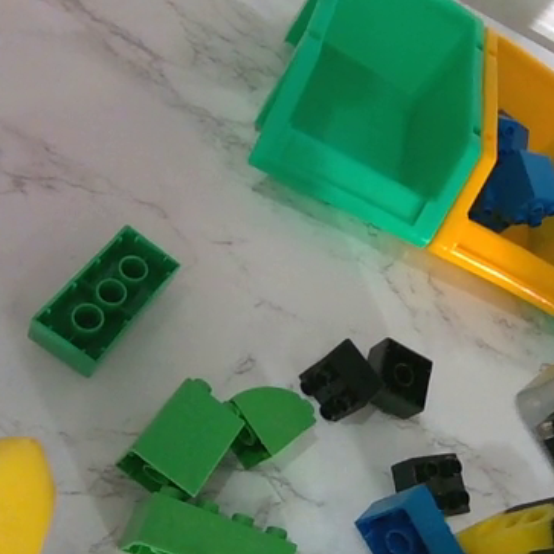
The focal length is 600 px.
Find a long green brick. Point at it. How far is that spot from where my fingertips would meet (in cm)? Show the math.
Where the fingertips would meet: at (350, 473), depth ≈ 9.5 cm
Long green brick: at (90, 313), depth ≈ 25.6 cm
Forward = object depth - fingertip depth = 25.6 - 9.5 = 16.1 cm
Right of the fingertips ≈ -11.0 cm
Down from the fingertips ≈ -1.8 cm
Straight-line distance = √(forward² + right² + down²) = √(16.1² + (-11.0)² + (-1.8)²) = 19.6 cm
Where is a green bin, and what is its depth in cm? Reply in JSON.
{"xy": [371, 115], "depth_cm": 44.3}
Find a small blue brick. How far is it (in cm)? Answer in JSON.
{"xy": [405, 533], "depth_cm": 25.7}
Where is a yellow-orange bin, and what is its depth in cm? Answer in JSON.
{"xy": [551, 263], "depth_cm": 43.3}
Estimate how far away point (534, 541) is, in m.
0.243
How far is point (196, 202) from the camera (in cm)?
33.3
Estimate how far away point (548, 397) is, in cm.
19.2
